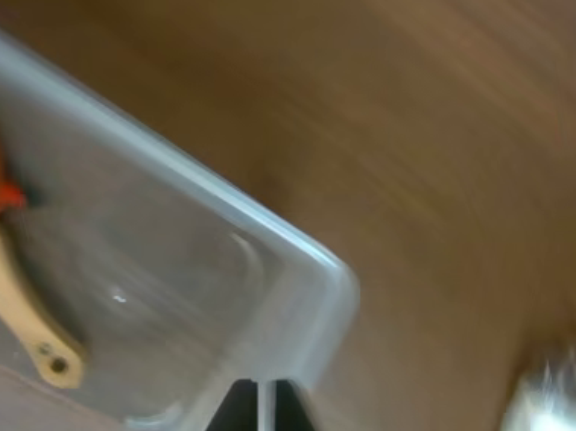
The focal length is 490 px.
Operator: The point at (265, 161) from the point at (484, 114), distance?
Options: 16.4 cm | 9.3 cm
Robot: 16.4 cm
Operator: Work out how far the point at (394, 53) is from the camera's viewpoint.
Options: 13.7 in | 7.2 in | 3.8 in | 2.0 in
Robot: 13.7 in
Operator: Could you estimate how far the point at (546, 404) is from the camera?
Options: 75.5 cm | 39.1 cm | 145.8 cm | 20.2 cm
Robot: 39.1 cm
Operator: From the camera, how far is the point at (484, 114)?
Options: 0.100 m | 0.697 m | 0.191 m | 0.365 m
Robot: 0.365 m
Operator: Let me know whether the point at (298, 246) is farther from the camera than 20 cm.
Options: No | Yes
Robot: Yes
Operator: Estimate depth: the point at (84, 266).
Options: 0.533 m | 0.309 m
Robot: 0.309 m
